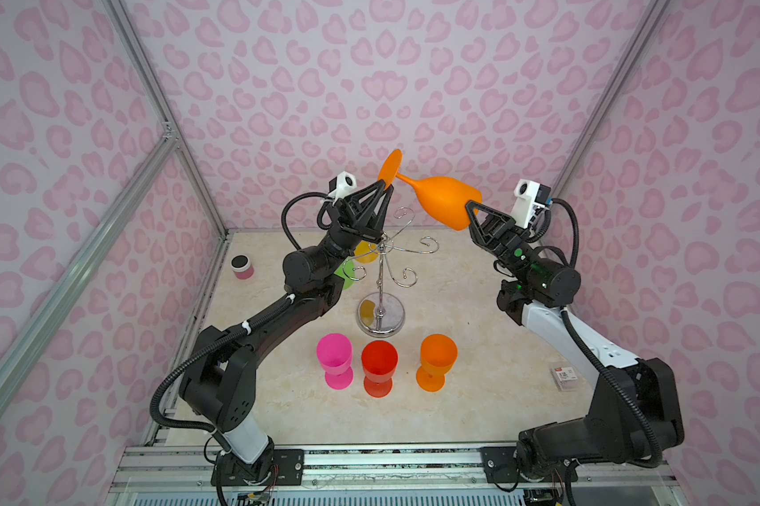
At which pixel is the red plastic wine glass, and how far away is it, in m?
(379, 360), 0.785 m
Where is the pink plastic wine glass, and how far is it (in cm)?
(334, 352), 79.3 cm
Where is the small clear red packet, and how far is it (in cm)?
(566, 378), 85.0 cm
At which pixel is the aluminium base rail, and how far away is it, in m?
(458, 473), 0.741 m
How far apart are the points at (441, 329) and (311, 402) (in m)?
0.413
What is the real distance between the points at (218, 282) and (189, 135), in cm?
46.0
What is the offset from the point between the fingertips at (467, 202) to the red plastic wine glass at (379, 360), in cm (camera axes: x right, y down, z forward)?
-13.9, 33.8, 22.2
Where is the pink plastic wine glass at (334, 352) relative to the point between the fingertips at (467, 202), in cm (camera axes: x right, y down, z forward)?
-24.5, 32.0, 23.0
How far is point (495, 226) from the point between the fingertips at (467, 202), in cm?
6.4
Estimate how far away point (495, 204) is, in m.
1.188
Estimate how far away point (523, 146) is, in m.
1.020
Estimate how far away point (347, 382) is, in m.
0.873
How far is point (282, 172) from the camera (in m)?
1.078
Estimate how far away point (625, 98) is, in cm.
85.7
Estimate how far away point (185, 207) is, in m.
1.044
